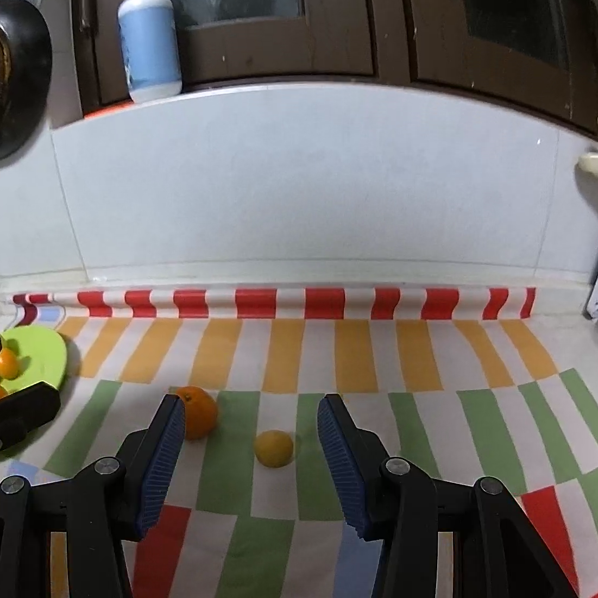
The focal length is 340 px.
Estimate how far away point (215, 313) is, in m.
0.385
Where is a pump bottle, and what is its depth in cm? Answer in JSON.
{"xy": [149, 42], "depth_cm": 24.6}
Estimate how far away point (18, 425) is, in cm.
10.2
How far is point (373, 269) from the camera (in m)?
0.350
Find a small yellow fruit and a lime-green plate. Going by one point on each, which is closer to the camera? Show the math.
Small yellow fruit: at (272, 447), depth ≈ 21.7 cm
Lime-green plate: at (46, 352), depth ≈ 33.5 cm
Depths: 21.7 < 33.5
Closer to the camera: small yellow fruit
